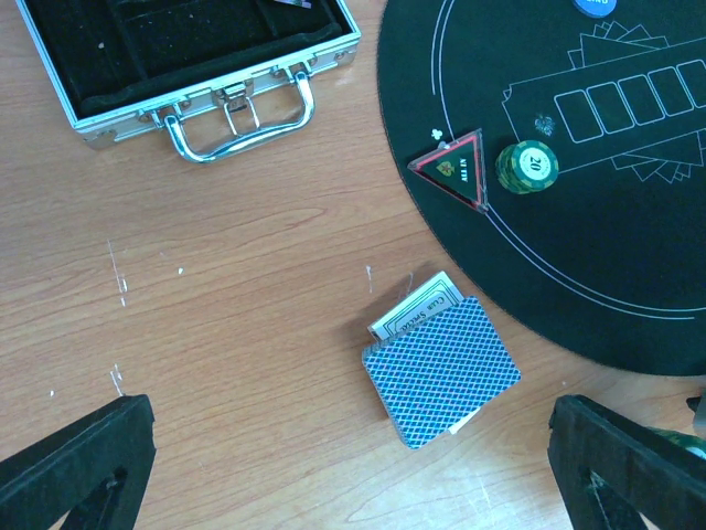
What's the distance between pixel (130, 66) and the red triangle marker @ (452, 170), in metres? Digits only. 0.243
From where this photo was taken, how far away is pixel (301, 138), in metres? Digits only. 0.323
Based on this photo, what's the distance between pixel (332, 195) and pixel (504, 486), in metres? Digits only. 0.238
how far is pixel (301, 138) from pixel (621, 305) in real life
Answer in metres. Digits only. 0.283
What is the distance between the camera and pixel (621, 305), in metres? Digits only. 0.340
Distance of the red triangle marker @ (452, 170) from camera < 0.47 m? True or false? true
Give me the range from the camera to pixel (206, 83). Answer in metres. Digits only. 0.284
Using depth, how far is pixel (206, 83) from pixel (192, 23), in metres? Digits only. 0.073
